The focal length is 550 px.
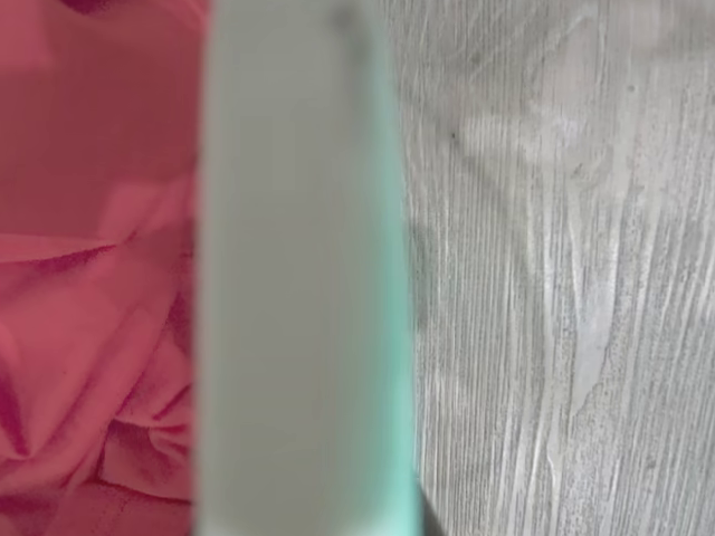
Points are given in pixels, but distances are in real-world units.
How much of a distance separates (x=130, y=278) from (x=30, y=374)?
0.038m

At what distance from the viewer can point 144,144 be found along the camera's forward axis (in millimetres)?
136

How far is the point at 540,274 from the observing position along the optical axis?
224mm

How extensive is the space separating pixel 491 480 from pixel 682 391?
3.33 inches

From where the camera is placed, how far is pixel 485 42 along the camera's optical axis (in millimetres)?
211

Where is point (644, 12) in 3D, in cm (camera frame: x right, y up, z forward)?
(9.9, 8.9, 20.3)

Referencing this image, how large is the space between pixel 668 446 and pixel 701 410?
19mm

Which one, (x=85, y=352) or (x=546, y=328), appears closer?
(x=85, y=352)

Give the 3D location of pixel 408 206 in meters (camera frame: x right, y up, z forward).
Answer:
(0.020, 0.025, 0.225)

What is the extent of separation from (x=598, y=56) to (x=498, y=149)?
0.045 meters

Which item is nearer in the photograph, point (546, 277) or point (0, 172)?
point (0, 172)

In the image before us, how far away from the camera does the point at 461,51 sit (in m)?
0.213

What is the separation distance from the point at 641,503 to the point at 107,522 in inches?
8.37

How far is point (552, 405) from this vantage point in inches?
9.14

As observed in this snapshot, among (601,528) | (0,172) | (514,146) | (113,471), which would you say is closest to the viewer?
(0,172)

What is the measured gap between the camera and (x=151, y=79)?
135 mm

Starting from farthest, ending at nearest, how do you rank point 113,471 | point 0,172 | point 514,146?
point 514,146 > point 113,471 > point 0,172

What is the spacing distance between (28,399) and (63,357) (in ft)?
0.053

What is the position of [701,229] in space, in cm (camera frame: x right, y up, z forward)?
(12.7, 1.4, 21.4)

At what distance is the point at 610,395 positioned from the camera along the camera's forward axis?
0.228 m

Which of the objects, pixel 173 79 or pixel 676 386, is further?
pixel 676 386

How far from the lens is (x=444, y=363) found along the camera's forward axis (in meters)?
0.235

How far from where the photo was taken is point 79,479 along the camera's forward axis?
6.00 inches
